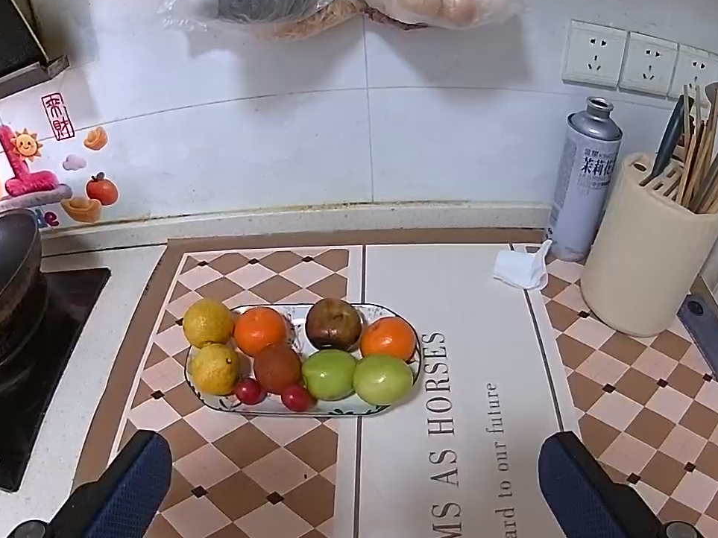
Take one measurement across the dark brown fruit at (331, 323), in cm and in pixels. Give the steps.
Physical size ≈ 6.6 cm
Endpoints: (306, 322), (364, 326)
Size in the image = √((364 - 306)² + (326 - 322)²) = 58 px
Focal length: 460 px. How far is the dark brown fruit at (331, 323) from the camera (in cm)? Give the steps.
Depth = focal length × physical size / size in the image = 460 × 6.6 / 58 = 52.3 cm
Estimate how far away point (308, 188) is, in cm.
67.6
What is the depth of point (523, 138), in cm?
59.5
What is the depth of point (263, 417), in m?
0.502
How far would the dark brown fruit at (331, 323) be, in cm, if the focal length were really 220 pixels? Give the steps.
Depth = focal length × physical size / size in the image = 220 × 6.6 / 58 = 25.0 cm
